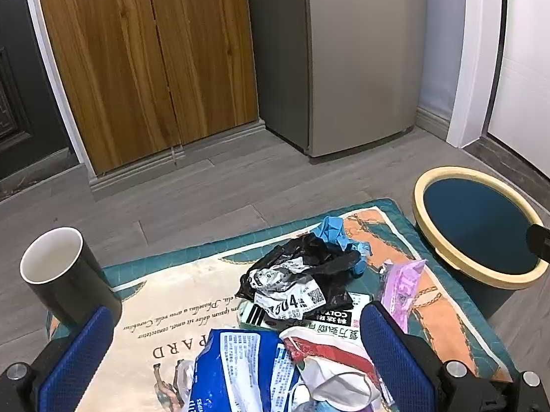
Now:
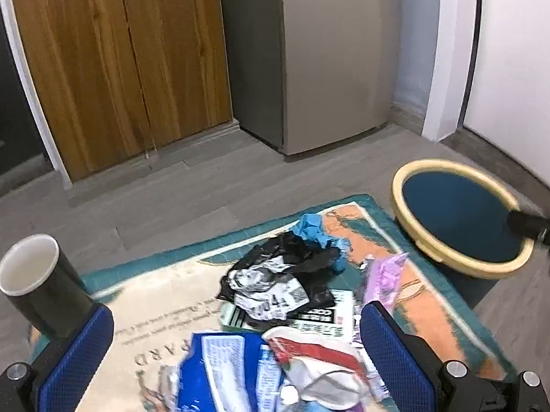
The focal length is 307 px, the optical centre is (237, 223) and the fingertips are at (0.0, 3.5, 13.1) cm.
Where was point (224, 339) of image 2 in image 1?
[241, 336]
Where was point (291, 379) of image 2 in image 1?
[304, 379]
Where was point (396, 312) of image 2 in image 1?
[412, 318]
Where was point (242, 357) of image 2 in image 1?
[257, 354]
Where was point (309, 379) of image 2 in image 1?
[321, 380]
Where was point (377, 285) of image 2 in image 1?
[394, 290]
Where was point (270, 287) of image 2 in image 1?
[289, 288]
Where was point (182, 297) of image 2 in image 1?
[202, 293]
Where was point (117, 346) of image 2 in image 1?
[135, 340]
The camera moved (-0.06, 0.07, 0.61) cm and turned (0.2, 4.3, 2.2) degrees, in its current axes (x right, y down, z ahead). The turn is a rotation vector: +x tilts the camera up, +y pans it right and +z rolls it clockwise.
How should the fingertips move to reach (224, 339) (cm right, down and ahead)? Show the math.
Same point in image 1: (241, 336)
Lens distortion: small
Corrected for the turn = (241, 336) rotated by (-0.2, -4.3, -2.2) degrees = (222, 338)
Parallax in x = 222 − 224 = -2 px, too small to triangulate
Depth by eye ≈ 23.8 cm
Right of the camera ≈ -1.0 cm
Down from the camera ≈ 9.4 cm
From the fingertips = (right, down, depth) − fingertips = (-1.0, 9.4, 23.8) − (0.0, 3.5, 13.1) = (-1.0, 5.9, 10.7) cm
Would closing now pinch that exact spot? no
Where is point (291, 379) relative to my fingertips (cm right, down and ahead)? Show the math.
Same point in image 1: (304, 379)
Lens distortion: too large to triangulate
Depth by eye ≈ 20.4 cm
Right of the camera ≈ 4.0 cm
Down from the camera ≈ 11.6 cm
From the fingertips = (right, down, depth) − fingertips = (4.0, 11.6, 20.4) − (0.0, 3.5, 13.1) = (4.0, 8.1, 7.3) cm
Would closing now pinch that exact spot? no
